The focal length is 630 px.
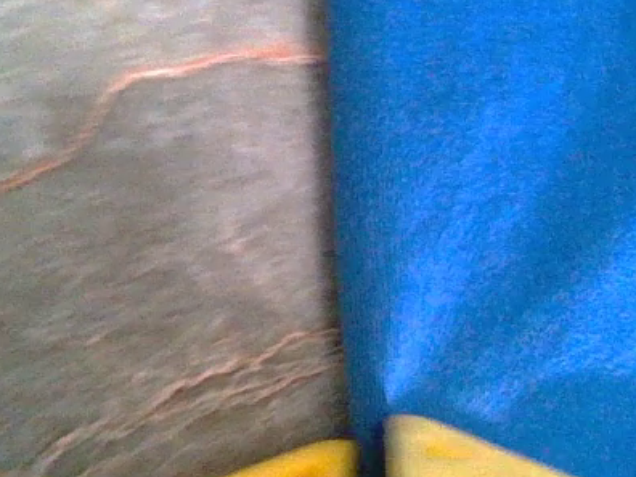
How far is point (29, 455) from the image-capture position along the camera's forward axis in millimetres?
82

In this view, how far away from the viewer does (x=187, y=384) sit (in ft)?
0.29

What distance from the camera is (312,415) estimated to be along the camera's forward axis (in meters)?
0.10

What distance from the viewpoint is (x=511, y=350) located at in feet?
0.36

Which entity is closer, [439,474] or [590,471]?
[439,474]

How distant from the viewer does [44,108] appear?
79mm

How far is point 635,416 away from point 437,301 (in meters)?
0.05

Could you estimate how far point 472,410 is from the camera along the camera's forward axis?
0.11 meters

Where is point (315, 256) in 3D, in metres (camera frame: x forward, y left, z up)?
(0.093, 0.000, -0.003)

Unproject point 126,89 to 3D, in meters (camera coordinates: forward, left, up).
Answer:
(0.082, 0.024, 0.019)

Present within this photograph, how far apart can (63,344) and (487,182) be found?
0.225 feet

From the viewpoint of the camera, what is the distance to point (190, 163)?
8.5cm

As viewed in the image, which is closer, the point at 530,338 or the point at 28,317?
the point at 28,317

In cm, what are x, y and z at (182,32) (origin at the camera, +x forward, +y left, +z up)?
(8.3, 1.8, 2.7)

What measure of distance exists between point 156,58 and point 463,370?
6.8 cm

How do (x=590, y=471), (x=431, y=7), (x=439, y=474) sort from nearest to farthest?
(x=439, y=474) < (x=431, y=7) < (x=590, y=471)

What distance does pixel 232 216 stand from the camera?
8.8cm

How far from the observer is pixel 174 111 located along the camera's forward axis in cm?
8.4

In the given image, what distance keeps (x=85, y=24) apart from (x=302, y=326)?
4.9 cm

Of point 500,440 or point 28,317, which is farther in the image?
point 500,440

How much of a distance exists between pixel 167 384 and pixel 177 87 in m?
0.04

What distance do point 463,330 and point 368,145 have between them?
1.38 inches

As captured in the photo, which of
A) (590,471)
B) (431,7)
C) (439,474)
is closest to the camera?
(439,474)
